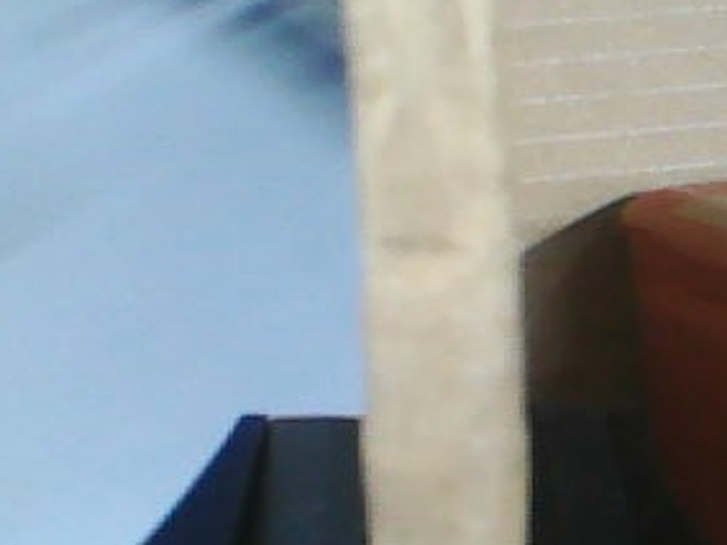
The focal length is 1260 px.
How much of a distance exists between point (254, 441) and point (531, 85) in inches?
6.36

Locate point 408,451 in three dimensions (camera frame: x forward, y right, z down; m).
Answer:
(0.080, 0.003, 0.011)

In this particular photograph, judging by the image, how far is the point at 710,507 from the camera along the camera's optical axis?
19.3 centimetres

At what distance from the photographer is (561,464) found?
0.097m

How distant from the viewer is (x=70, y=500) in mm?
1133

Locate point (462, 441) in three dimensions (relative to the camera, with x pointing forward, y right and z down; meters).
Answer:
(0.080, 0.006, 0.010)

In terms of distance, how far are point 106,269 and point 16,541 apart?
0.261 meters

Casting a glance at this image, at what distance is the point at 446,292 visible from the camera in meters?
0.081

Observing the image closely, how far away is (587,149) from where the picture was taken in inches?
9.62

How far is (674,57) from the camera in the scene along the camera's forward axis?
0.794 feet

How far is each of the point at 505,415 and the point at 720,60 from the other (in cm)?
17.8

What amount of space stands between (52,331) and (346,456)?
114.0 centimetres

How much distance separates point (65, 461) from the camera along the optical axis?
1149mm

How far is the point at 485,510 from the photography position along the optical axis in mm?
78

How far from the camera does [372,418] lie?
3.21 inches

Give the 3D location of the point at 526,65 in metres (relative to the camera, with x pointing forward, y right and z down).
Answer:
(0.252, 0.033, -0.042)
